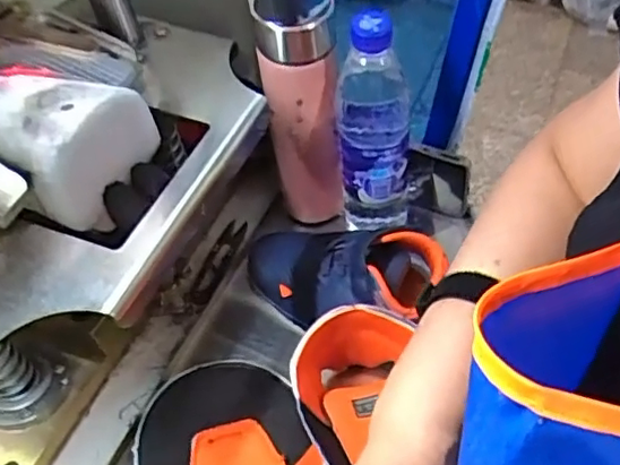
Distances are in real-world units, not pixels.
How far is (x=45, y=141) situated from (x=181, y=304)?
0.23 meters

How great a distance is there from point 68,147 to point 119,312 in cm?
11.0

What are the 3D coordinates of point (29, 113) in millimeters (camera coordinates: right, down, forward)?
(-177, -74, 455)

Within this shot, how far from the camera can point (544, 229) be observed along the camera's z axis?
349 millimetres

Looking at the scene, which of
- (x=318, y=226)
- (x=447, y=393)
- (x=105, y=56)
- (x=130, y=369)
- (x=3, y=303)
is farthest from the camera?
(x=318, y=226)

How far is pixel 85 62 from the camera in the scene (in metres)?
0.52

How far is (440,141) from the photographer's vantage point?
0.62 metres

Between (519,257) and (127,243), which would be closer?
(519,257)

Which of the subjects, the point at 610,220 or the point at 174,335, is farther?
the point at 174,335

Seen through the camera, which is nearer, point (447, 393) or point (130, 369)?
point (447, 393)

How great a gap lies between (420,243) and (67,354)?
0.32 metres

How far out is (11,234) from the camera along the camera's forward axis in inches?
17.95

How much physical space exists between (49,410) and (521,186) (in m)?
0.42

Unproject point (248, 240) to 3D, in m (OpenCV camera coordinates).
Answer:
(-0.060, 0.010, 0.676)

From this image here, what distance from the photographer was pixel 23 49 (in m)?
0.53

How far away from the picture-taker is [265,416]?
20.88 inches

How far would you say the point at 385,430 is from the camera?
313mm

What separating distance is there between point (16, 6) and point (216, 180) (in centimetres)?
21.2

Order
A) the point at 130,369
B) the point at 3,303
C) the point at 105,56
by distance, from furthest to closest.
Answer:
1. the point at 130,369
2. the point at 105,56
3. the point at 3,303

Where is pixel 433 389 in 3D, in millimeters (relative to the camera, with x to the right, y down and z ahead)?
(62, 78, 317)

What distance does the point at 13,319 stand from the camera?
415 mm

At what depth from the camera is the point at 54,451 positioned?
55.0cm

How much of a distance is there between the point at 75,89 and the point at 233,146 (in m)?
0.11
